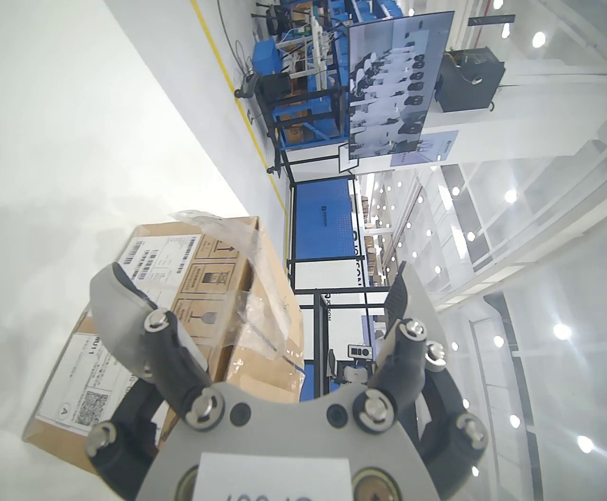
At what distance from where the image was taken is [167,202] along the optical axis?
33.3 cm

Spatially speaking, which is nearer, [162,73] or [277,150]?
[162,73]

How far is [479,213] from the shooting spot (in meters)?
4.210

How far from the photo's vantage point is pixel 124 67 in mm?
261

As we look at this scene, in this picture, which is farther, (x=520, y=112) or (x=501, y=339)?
(x=501, y=339)

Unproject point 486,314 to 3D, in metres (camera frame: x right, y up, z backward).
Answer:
(3.611, -1.093, -3.997)

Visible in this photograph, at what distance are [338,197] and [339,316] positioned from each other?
1973 millimetres

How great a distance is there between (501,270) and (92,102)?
5.179 metres

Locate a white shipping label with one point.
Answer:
(157,256)

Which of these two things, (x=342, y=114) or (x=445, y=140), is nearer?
(x=342, y=114)

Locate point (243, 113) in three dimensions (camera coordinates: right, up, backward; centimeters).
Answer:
(-46.8, 142.3, -225.3)

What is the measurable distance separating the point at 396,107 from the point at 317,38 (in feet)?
3.533

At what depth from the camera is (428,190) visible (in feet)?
16.524

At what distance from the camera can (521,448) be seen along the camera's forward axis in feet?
10.017

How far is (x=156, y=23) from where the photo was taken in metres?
1.116

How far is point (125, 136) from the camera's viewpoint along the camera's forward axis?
266 millimetres

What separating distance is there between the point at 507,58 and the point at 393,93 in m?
2.948

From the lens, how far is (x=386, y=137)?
265.4 centimetres
